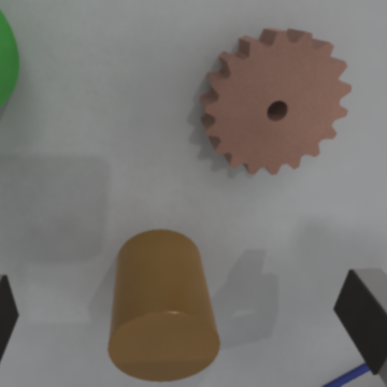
fingertip approach offset of the gear	0.037 m
the gear in-plane TCP correction	right: 0.031 m, up: 0.056 m
